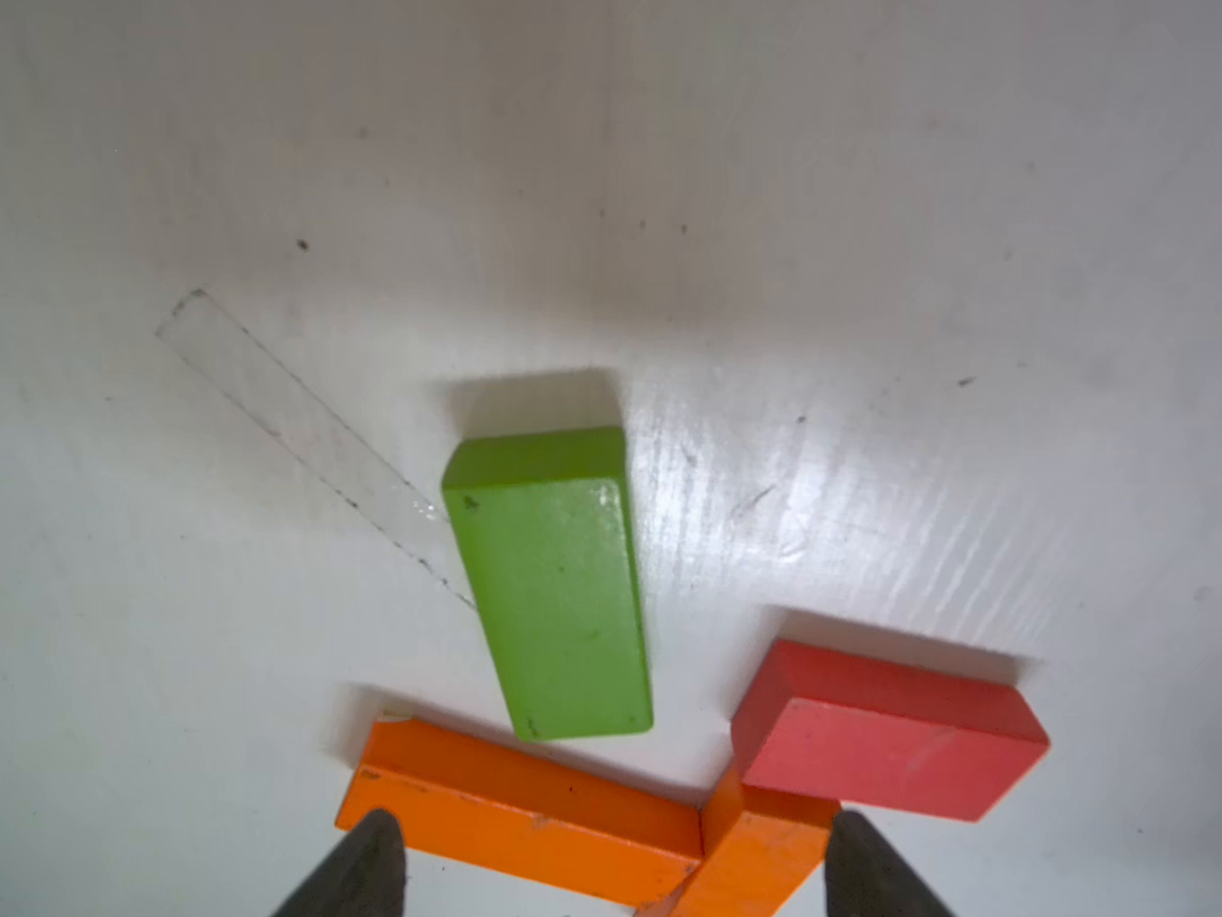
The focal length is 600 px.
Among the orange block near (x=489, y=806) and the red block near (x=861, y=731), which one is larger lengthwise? The orange block
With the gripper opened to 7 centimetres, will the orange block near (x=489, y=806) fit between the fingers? Yes
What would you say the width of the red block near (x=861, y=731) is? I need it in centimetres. 3.2 centimetres
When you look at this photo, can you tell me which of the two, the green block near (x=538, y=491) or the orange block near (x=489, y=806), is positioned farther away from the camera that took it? The orange block
